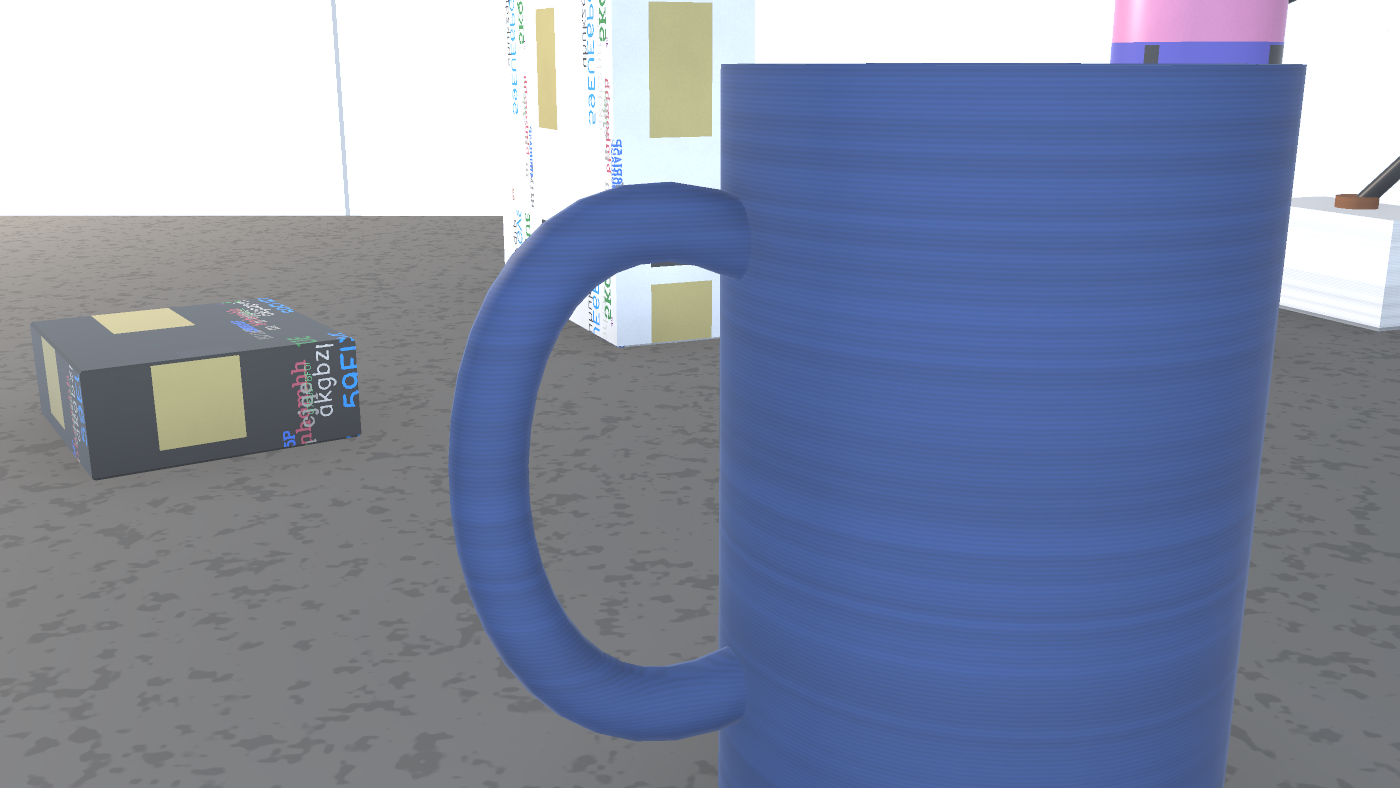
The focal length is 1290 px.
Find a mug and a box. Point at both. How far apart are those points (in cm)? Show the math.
Mug: at (934, 422), depth ≈ 14.3 cm
Box: at (193, 384), depth ≈ 35.3 cm
Difference across the image ≈ 16.5 cm
Depth difference = 35.3 − 14.3 = 21.0 cm
Distance = √(difference across the image² + depth difference²) = √(16.5² + 21.0²) = 26.7 cm
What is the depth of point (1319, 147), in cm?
370.8
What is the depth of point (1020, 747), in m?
0.150
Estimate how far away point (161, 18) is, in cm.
324.3
